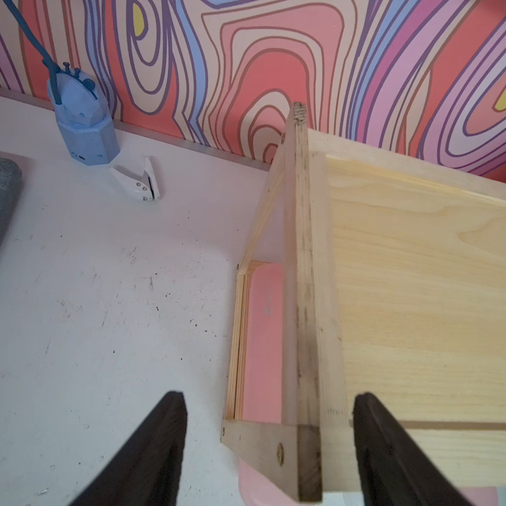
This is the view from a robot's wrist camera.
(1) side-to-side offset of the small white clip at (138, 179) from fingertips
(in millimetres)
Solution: Approximately 185 mm left.
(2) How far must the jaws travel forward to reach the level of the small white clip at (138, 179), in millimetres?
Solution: Approx. 324 mm.
